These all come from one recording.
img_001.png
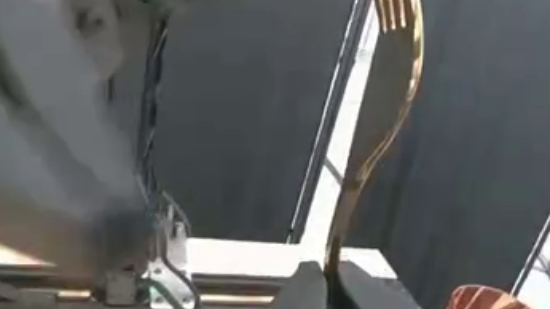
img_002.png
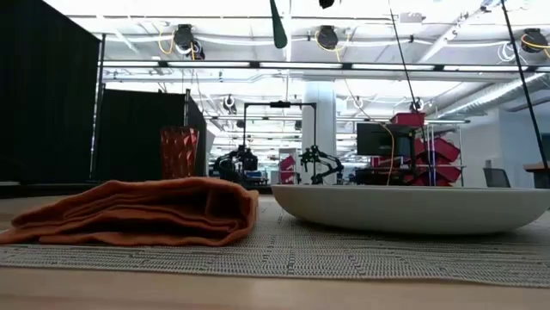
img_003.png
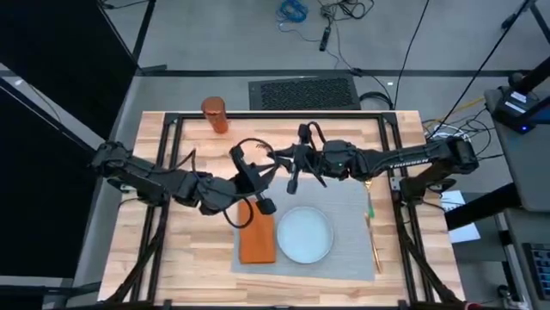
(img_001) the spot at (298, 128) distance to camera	1.48 m
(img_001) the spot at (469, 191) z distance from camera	1.69 m
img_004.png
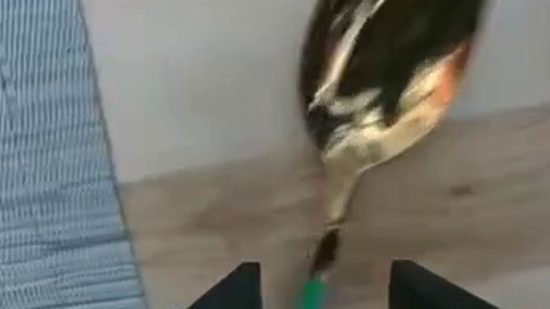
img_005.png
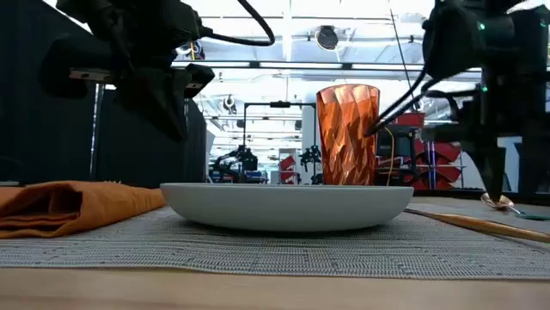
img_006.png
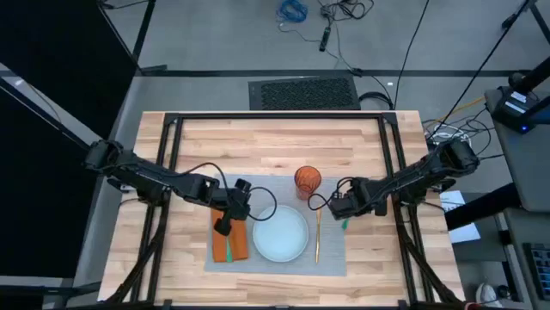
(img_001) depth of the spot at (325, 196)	1.60 m
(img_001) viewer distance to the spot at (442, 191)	1.67 m
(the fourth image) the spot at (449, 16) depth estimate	0.11 m
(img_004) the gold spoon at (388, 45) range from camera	0.11 m
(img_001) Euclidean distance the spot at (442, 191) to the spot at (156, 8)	1.63 m
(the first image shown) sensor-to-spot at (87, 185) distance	0.06 m
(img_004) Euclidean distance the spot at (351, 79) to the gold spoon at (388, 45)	0.01 m
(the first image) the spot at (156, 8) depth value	0.16 m
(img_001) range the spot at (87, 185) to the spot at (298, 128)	1.42 m
